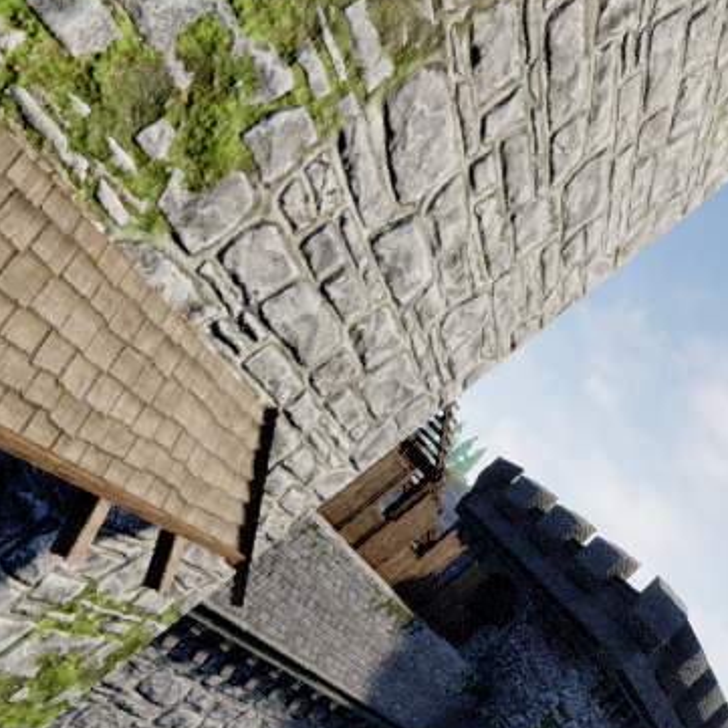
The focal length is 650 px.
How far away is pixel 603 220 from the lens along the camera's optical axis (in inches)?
335

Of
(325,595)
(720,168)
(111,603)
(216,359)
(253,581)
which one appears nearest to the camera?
(216,359)

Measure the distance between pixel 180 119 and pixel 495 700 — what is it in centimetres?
2192

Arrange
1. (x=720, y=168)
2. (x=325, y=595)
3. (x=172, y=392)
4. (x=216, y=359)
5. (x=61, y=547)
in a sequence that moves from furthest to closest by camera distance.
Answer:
(x=325, y=595)
(x=720, y=168)
(x=216, y=359)
(x=172, y=392)
(x=61, y=547)

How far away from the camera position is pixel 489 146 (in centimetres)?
630

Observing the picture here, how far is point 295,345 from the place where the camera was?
21.7ft

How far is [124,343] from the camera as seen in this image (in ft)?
16.8

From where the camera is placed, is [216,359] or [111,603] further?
[111,603]

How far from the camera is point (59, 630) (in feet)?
24.7

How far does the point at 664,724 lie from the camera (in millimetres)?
21779

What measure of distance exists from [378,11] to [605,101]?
330cm

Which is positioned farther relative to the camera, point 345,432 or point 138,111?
point 345,432

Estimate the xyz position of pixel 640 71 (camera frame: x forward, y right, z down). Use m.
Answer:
(6.86, 3.03, -3.17)

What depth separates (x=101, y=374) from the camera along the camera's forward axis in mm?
4984

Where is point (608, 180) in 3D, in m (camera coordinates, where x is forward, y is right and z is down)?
(7.91, 3.10, -2.30)

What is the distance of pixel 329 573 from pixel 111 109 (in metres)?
11.4

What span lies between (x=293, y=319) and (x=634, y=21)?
449 centimetres

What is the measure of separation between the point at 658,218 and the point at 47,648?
9.80 m

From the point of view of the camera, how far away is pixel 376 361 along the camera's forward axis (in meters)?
7.62

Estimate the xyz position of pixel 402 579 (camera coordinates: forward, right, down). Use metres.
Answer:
(16.41, 1.06, 5.60)

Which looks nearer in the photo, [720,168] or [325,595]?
[720,168]

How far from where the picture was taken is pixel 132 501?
5411 mm

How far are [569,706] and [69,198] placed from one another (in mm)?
21822
